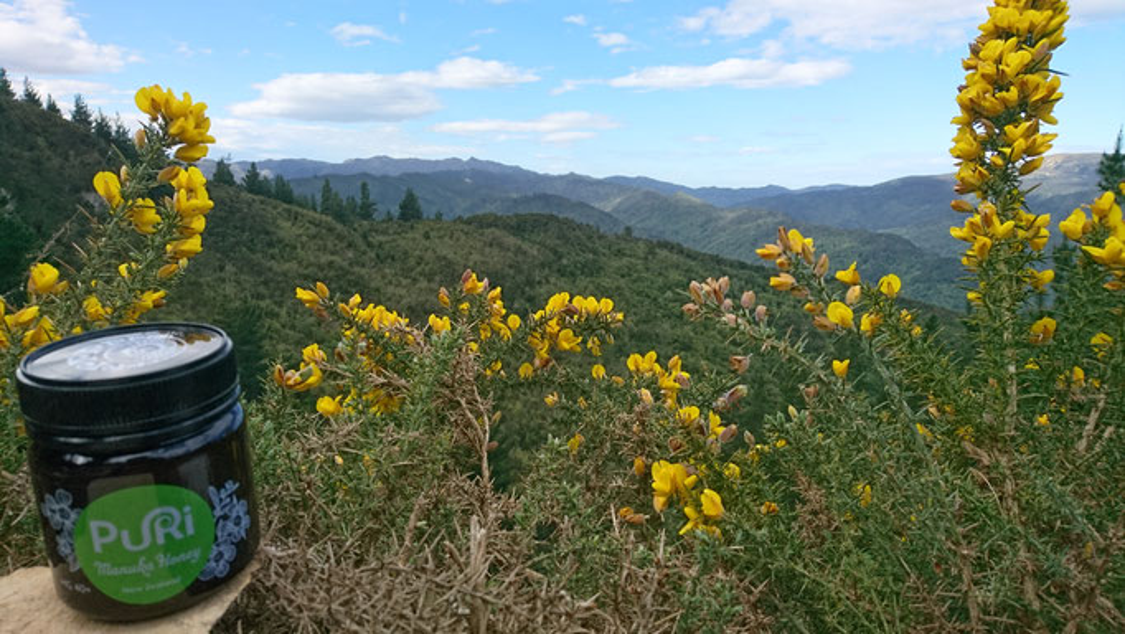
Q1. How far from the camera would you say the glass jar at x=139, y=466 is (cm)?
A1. 23.8 cm

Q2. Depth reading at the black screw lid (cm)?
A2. 23.2 cm

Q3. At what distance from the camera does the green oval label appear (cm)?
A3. 24.4 cm

